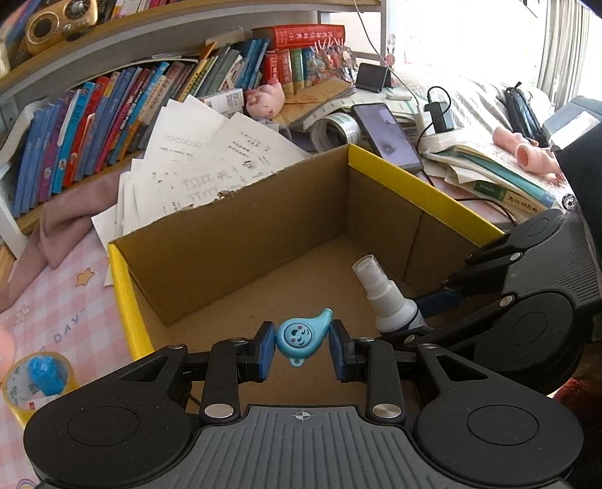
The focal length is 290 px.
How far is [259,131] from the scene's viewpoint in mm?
511

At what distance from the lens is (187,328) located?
0.258 meters

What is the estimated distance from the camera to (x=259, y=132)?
0.511 metres

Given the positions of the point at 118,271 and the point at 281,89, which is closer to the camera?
the point at 118,271

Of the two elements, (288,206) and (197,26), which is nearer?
(288,206)

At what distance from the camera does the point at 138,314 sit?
0.155m

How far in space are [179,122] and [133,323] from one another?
431 mm

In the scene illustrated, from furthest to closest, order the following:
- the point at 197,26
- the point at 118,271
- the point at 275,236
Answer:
1. the point at 197,26
2. the point at 275,236
3. the point at 118,271

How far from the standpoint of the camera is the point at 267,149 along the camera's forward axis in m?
0.504

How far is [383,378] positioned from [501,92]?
6.057ft

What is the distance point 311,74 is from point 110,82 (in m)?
0.445

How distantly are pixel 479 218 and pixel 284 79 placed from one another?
1.949ft

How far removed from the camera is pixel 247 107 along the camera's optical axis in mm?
535

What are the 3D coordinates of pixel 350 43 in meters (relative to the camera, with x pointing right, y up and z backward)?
(0.149, 0.618, -0.705)

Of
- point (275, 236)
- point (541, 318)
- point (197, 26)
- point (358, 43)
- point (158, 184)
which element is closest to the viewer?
point (541, 318)

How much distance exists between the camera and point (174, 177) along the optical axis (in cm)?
42.9

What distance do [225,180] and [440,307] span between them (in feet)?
1.216

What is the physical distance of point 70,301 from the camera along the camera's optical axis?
285 millimetres

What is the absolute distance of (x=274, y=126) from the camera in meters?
0.520

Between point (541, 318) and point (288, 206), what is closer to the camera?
point (541, 318)

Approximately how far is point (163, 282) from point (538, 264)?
26.9cm

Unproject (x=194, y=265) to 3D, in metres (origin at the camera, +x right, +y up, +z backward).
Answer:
(-0.093, -0.018, -0.236)

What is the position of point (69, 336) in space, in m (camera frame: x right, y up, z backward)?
(-0.279, -0.106, -0.246)
